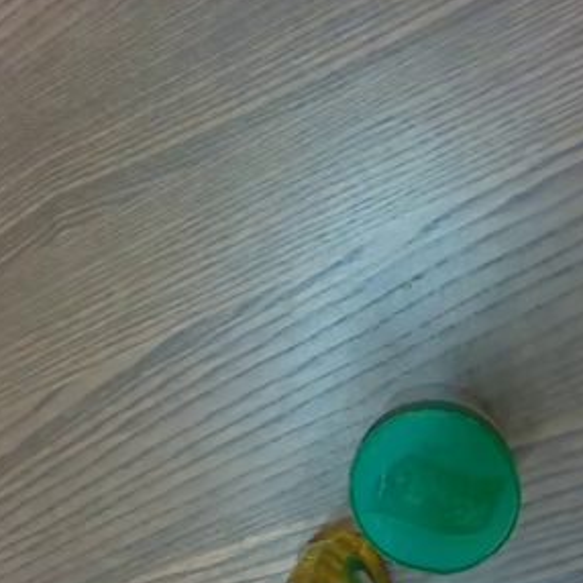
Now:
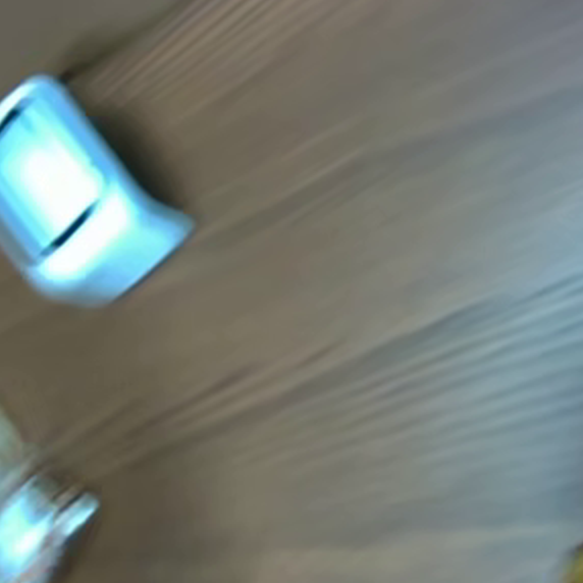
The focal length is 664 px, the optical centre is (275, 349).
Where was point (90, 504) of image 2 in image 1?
out of view
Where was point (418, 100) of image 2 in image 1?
[101, 141]
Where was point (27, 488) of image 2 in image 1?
out of view
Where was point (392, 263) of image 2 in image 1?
[99, 302]
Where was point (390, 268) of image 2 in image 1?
[98, 306]
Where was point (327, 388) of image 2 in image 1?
[55, 435]
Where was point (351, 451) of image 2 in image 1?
[89, 495]
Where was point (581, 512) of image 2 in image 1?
[304, 509]
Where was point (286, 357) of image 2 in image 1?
[8, 411]
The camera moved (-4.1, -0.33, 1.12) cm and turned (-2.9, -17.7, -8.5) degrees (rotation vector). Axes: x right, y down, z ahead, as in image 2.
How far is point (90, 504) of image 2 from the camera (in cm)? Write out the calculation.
In image 1: out of view, so can't triangulate
Estimated depth: about 51.6 cm
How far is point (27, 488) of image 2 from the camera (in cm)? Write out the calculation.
In image 1: out of view, so can't triangulate
Estimated depth: about 51.3 cm
